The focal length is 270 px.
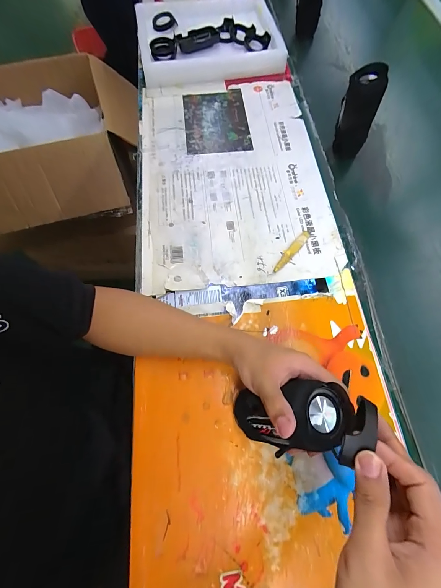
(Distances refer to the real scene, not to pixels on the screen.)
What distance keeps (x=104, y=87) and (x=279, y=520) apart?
1.175 m

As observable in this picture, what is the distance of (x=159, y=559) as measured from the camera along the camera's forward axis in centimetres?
33.3

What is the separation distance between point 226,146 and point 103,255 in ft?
2.221

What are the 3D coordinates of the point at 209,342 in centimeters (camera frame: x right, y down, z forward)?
(-1.4, 6.5, 36.4)

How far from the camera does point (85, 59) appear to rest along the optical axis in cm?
85.9

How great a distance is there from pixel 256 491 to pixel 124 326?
0.283m

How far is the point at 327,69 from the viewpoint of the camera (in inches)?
30.58

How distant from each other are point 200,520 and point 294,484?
12.7cm

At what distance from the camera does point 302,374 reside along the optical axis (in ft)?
0.977

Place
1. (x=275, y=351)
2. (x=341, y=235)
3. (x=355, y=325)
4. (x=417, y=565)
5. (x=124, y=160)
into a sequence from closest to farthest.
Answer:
(x=417, y=565)
(x=275, y=351)
(x=355, y=325)
(x=341, y=235)
(x=124, y=160)

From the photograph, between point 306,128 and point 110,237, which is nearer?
point 306,128

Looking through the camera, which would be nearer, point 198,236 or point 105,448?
point 105,448

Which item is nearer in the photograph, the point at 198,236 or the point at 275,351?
the point at 275,351

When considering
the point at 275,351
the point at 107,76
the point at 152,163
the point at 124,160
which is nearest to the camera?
the point at 275,351

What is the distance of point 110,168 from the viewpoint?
74.6cm

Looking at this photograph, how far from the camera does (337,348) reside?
0.423 meters

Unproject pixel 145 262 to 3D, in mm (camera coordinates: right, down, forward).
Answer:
(-134, -56, 496)

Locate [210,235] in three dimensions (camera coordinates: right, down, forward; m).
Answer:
(-0.019, -0.109, 0.512)

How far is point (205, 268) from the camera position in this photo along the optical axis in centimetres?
48.4

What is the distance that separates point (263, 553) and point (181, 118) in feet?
2.619

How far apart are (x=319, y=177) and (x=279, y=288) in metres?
0.267

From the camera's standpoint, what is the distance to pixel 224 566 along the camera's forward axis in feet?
1.078

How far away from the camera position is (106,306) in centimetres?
38.5
